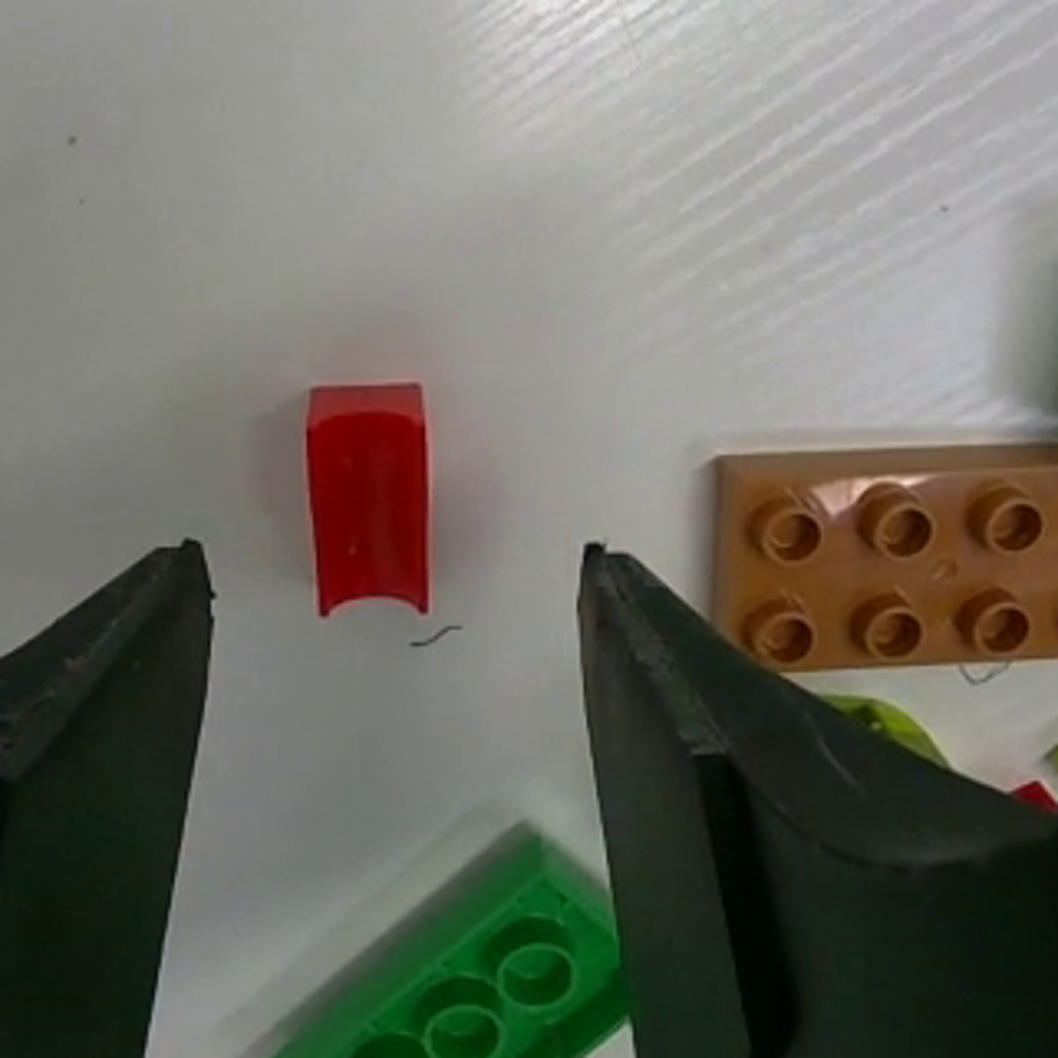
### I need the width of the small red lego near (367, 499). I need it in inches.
About 0.6 inches

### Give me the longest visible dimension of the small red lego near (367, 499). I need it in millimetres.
About 30 millimetres

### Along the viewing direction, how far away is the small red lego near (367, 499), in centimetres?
About 17.8 centimetres

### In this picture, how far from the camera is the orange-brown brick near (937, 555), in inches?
About 7.3 inches

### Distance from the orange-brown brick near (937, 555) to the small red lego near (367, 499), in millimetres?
About 83 millimetres

